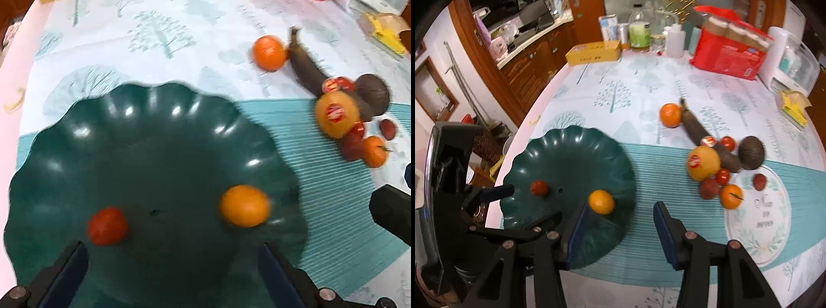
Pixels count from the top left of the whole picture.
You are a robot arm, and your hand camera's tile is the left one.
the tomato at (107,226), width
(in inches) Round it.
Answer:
Approx. 1in
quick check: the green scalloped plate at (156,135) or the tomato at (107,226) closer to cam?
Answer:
The tomato
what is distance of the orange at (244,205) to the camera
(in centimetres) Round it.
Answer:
Approx. 17cm
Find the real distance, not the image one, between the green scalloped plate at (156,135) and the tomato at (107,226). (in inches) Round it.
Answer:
Approx. 4in
